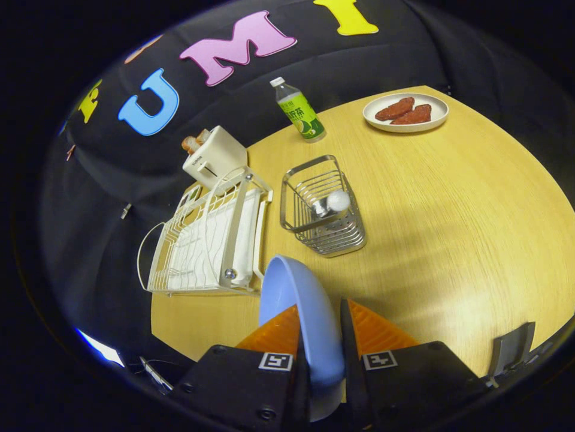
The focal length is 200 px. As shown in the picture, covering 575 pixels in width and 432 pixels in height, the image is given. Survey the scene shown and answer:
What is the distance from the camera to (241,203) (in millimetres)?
320

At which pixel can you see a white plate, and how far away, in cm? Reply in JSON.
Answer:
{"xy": [406, 112], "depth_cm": 32.2}

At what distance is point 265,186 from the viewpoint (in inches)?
16.40

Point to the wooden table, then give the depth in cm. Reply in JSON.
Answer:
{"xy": [449, 228], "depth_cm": 17.4}

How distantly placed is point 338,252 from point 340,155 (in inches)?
9.40

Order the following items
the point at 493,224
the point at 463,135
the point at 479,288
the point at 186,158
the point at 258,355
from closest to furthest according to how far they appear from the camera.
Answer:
the point at 258,355
the point at 479,288
the point at 493,224
the point at 463,135
the point at 186,158

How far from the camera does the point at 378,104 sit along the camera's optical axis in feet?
1.26

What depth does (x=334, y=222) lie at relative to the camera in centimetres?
21.1

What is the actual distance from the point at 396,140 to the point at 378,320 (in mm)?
358

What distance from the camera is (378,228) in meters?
0.24

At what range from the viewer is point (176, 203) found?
994mm

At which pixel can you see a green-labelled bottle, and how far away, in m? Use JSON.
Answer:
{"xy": [299, 110], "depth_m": 0.380}

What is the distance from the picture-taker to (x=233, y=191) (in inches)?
20.71

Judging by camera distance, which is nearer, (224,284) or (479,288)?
(479,288)

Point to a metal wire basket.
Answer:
(323, 207)

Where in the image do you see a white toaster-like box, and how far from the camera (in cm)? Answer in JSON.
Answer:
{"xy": [215, 156], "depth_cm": 46.0}

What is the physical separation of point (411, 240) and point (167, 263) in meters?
0.72

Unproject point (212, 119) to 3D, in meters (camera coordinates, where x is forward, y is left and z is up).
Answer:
(0.624, 0.307, 0.412)

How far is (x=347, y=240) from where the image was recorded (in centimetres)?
22.5

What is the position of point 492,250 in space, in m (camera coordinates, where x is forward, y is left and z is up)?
(0.123, -0.223, -0.042)

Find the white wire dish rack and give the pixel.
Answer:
(206, 240)

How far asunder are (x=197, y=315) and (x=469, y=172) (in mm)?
605

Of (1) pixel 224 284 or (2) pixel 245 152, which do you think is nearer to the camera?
(1) pixel 224 284
